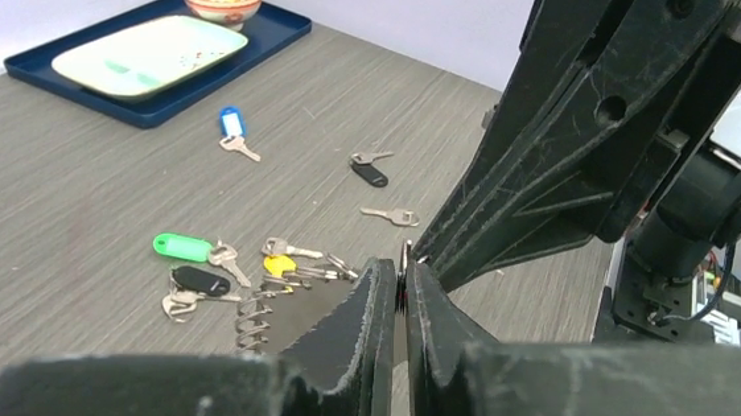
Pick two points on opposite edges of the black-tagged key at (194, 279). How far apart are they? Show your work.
Real size ≈ 5.0 cm
Edges: (172, 272), (229, 291)
Size in pixels = √((229 - 172)² + (291 - 272)²) = 60 px
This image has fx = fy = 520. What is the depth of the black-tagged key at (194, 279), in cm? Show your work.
Distance from the camera = focal length · real size / size in pixels = 520 · 5.0 / 60 = 43.3 cm
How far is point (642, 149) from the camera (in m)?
0.171
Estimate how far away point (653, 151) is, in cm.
17.5
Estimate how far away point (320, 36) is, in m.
0.803
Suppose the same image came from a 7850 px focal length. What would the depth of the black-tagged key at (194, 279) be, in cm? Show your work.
Distance from the camera = focal length · real size / size in pixels = 7850 · 5.0 / 60 = 654.2 cm
